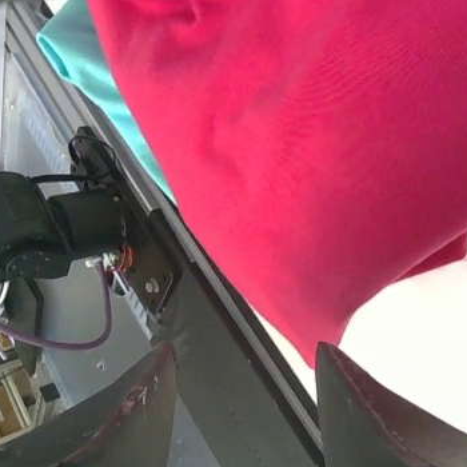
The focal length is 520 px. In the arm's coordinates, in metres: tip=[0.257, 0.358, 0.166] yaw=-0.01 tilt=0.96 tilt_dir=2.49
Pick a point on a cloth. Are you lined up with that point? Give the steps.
Cloth: pixel (338, 116)
Where the gripper would land if it went straight down: (327, 321)
Gap right in the picture ≈ 0.004 m
Gap up in the picture ≈ 0.064 m
Picture right, in the arm's axes = (cos(yaw), sin(yaw)) = (cos(-0.01), sin(-0.01)) = (1.000, -0.010)
Picture up, in the arm's axes = (-sin(yaw), cos(yaw)) = (0.010, 1.000)
Move = gap right × picture right + gap up × picture up = 0.004 × (1.000, -0.010) + 0.064 × (0.010, 1.000) = (0.005, 0.064) m
Target = tip + move = (0.257, 0.358) + (0.005, 0.064) = (0.262, 0.422) m
Length of the move = √(0.005² + 0.064²) = 0.064 m
Lined up (within 0.02 m)? 0.064 ≥ 0.02, so no
